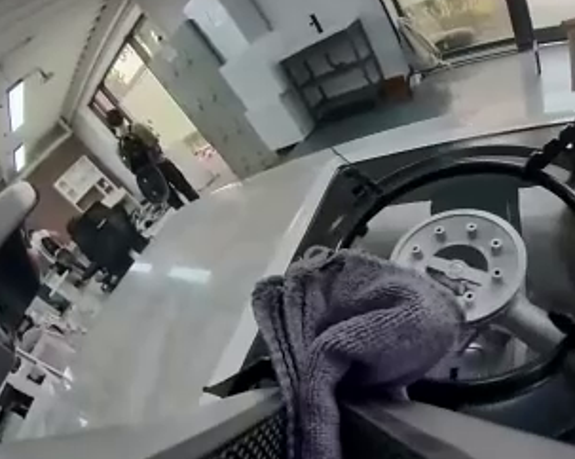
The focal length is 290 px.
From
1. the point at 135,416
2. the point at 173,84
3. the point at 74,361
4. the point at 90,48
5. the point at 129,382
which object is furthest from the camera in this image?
the point at 90,48

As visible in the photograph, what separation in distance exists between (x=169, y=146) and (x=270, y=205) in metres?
4.52

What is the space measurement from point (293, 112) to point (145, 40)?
266.0 centimetres

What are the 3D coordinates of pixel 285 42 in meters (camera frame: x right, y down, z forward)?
(-0.045, -1.758, 2.482)

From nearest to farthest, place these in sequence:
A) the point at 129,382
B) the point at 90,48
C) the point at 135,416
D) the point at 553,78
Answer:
1. the point at 135,416
2. the point at 129,382
3. the point at 553,78
4. the point at 90,48

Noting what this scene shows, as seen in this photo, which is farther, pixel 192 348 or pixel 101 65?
pixel 101 65

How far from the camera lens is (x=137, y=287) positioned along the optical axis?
0.58 metres

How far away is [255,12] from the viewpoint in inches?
91.56

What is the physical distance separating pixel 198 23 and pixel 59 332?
3.10 meters

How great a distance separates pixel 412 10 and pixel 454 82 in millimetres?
754

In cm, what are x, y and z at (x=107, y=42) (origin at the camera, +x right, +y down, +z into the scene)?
(-263.6, -270.9, 349.2)

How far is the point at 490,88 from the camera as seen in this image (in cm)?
163.5

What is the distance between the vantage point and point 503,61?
1.77m

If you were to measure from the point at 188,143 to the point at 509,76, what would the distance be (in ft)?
13.98

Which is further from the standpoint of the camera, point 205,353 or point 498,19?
point 498,19

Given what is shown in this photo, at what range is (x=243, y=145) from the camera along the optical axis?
10.700 feet

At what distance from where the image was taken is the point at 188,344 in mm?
341

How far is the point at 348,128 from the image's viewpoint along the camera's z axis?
2.37 m

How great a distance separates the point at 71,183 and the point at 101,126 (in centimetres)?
123.7

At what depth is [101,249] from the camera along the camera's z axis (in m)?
2.23

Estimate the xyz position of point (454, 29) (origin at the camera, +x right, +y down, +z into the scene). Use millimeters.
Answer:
(1366, -1736, 1954)

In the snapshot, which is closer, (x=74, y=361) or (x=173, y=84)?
(x=74, y=361)

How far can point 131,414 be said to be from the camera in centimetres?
30.9
